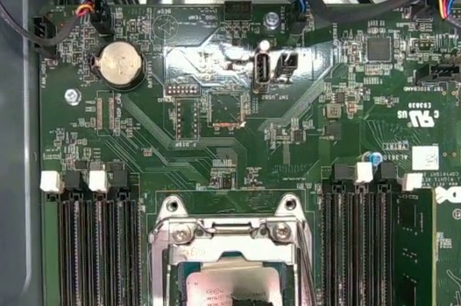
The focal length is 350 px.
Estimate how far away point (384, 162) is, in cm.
15.5
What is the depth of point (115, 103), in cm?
16.8
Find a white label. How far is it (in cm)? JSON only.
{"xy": [424, 156], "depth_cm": 17.0}
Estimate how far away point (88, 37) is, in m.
0.167
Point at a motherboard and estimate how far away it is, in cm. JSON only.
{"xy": [239, 149], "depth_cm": 16.9}
